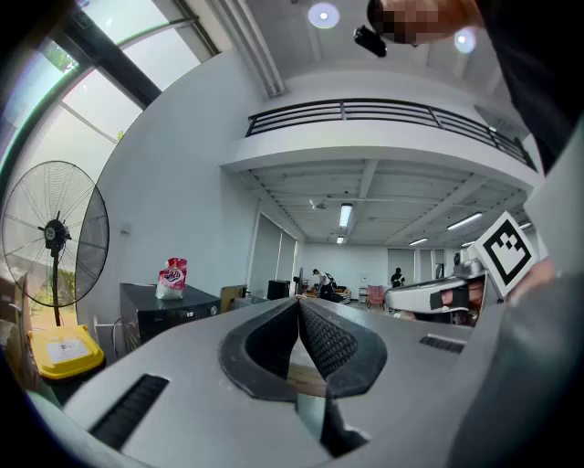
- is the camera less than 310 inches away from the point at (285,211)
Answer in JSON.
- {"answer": true}
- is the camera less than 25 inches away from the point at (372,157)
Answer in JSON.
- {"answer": false}
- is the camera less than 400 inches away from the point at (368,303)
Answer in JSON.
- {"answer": true}
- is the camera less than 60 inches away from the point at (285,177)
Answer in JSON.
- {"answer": false}
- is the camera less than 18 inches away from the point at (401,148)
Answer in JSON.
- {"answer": false}
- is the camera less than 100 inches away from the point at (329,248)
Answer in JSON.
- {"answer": false}
